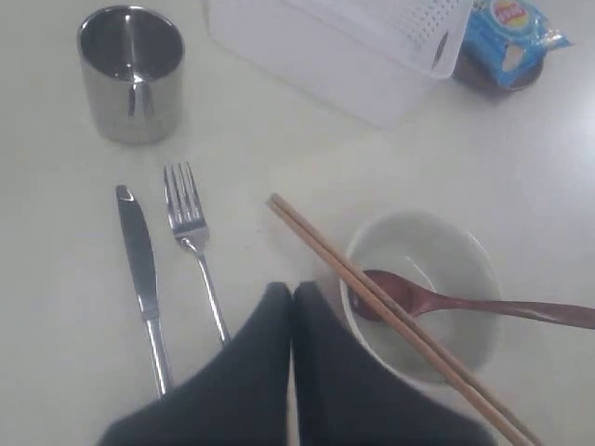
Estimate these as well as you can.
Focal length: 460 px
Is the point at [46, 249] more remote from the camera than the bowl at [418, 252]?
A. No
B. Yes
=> A. No
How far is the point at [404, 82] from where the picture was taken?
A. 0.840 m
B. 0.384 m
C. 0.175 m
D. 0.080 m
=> B. 0.384 m
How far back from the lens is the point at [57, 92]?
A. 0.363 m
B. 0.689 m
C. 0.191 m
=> A. 0.363 m
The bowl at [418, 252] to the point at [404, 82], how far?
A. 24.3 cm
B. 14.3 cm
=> B. 14.3 cm
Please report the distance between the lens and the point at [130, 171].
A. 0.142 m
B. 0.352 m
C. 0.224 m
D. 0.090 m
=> B. 0.352 m
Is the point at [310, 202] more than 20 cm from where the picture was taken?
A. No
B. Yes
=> B. Yes
